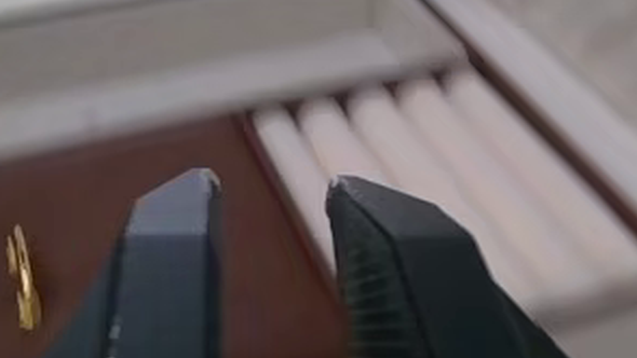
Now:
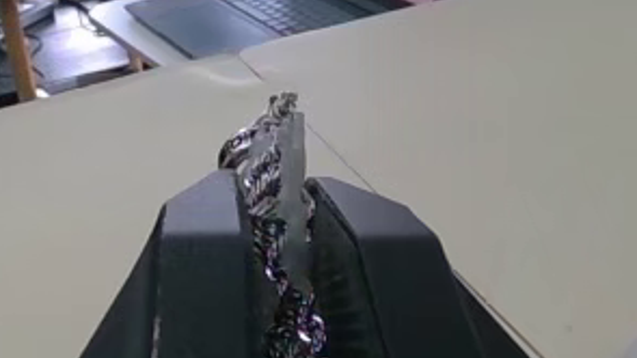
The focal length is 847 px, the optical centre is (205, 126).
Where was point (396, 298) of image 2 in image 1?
on the gripper
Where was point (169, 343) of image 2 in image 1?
on the gripper
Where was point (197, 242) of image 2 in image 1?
on the gripper
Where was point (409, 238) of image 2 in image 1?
on the gripper
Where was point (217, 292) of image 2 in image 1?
on the gripper
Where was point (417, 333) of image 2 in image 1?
on the gripper
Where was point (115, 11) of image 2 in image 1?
out of view
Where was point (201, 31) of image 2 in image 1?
out of view
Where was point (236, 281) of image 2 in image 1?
on the gripper
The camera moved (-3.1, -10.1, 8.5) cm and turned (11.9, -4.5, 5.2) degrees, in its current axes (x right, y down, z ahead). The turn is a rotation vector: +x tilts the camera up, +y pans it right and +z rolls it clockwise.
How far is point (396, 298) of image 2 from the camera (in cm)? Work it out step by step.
Same point in image 1: it moves with the camera, so can't triangulate
Depth by eye ≈ 7.2 cm
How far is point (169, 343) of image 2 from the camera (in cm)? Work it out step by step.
Same point in image 1: it moves with the camera, so can't triangulate
Depth by eye ≈ 6.5 cm
